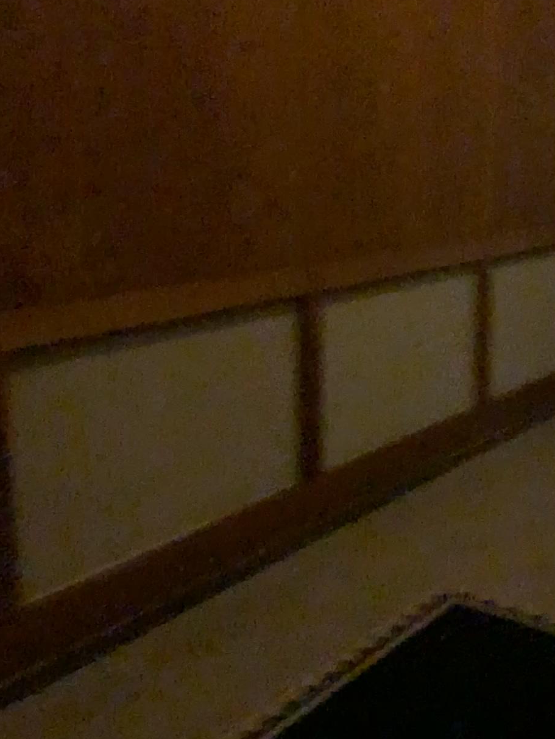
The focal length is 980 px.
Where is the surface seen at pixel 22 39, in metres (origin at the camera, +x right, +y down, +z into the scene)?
(-0.59, -0.76, 2.25)

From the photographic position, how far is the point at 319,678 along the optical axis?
2.52m

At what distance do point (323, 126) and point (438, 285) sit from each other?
97cm

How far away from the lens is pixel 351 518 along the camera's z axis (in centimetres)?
354

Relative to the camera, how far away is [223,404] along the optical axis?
9.86 feet

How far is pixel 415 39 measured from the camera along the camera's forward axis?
344 centimetres

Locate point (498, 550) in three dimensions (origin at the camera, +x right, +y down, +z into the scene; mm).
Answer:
(729, 599, 3252)

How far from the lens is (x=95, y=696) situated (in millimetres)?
2498

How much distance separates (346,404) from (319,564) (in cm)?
60

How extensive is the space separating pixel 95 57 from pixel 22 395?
85 cm

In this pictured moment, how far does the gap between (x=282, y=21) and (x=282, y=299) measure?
2.81 ft

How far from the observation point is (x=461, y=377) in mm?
4074

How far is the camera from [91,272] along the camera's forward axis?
2517 millimetres

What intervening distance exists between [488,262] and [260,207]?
4.81 feet

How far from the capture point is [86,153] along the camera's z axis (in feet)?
8.00

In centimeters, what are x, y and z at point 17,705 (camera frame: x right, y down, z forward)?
(-63, 81, 247)

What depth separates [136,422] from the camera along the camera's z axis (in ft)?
8.99
